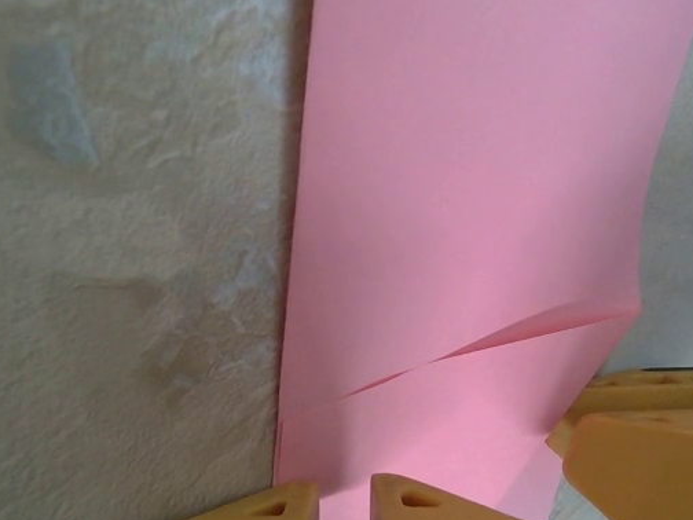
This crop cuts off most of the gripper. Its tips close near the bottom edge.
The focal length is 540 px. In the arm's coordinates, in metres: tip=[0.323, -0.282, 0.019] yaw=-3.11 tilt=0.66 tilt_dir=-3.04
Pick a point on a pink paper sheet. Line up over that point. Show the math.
Pink paper sheet: pixel (484, 120)
Spot straight below the gripper: (329, 490)
Gap right in the image: about 0.029 m
Gap up in the image: about 0.061 m
Image right, in the arm's axes = (cos(yaw), sin(yaw)) = (cos(-3.11), sin(-3.11)) = (-1.000, -0.032)
Image up, in the arm's axes = (-sin(yaw), cos(yaw)) = (0.032, -1.000)
Move = gap right * image right + gap up * image up = 0.029 * (-1.000, -0.032) + 0.061 * (0.032, -1.000) = (-0.027, -0.062) m
New position = tip + move = (0.323, -0.282) + (-0.027, -0.062) = (0.296, -0.344) m
Distance to move = sqrt((-0.027)^2 + (-0.062)^2) = 0.068 m
Lined up before moving (within 0.02 m)? 0.068 >= 0.02, so no
